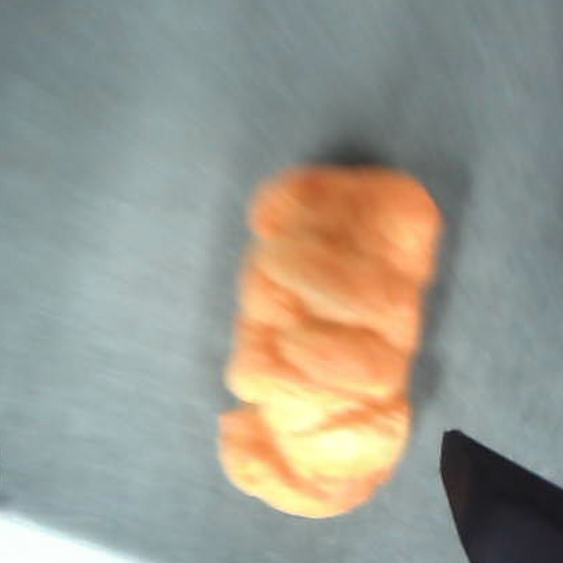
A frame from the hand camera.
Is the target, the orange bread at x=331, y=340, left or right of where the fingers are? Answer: right
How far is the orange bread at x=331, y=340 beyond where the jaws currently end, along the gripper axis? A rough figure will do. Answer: 6 cm
